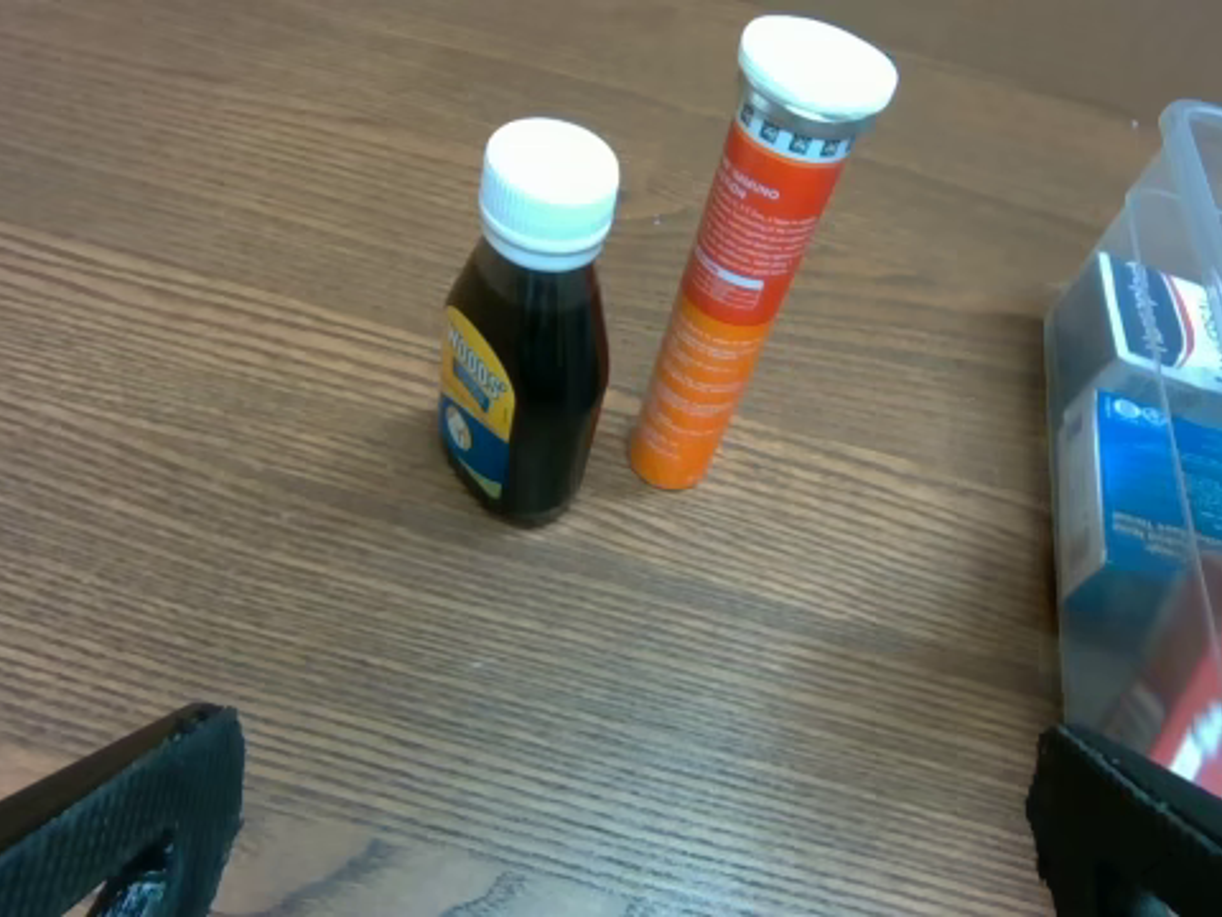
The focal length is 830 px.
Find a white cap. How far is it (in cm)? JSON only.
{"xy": [548, 187], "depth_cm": 17.2}
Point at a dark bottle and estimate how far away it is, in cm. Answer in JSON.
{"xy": [525, 342], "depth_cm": 19.9}
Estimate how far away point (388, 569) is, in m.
0.234
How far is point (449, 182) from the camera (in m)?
0.351
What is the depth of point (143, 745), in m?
0.079
